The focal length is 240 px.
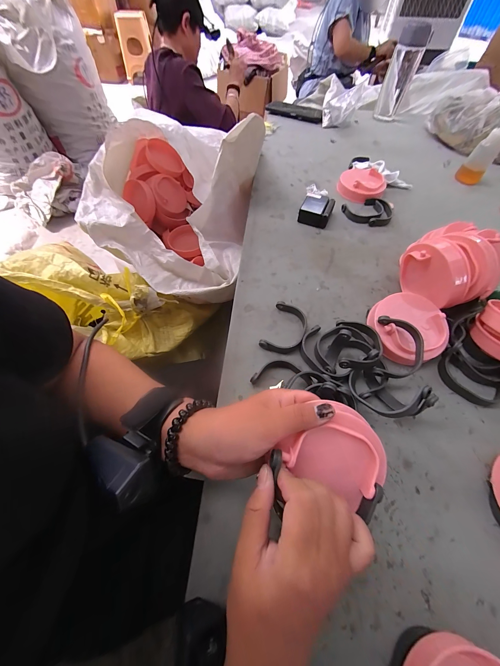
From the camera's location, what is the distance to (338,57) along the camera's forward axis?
133.7cm

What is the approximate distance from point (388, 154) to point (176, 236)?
570 millimetres

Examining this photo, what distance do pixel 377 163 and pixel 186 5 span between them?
1.181 metres

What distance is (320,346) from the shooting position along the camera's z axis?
1.095 feet

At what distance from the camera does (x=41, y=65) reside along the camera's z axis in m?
1.266

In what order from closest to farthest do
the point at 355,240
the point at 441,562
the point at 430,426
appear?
the point at 441,562 < the point at 430,426 < the point at 355,240

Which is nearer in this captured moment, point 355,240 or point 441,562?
point 441,562

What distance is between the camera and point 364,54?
1.309 meters

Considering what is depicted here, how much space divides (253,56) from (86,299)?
94.75 inches

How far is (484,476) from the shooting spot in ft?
0.841

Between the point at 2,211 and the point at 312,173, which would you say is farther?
the point at 2,211

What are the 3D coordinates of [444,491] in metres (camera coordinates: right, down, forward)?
(0.198, 0.162, 0.250)

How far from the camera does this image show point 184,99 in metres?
1.095

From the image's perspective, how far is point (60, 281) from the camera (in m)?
0.393

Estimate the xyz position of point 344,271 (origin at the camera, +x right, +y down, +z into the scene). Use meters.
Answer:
(0.156, -0.101, 0.404)

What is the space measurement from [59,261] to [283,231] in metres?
0.388

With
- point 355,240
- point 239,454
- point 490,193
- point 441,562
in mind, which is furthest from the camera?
point 490,193

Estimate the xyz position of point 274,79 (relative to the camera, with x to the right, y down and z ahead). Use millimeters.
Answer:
(191, -1980, 1910)

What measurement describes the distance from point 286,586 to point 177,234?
0.664 metres

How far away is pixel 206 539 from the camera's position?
0.227 metres

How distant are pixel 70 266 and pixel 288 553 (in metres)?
0.475

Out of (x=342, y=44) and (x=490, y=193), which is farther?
(x=342, y=44)

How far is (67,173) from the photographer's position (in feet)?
4.802
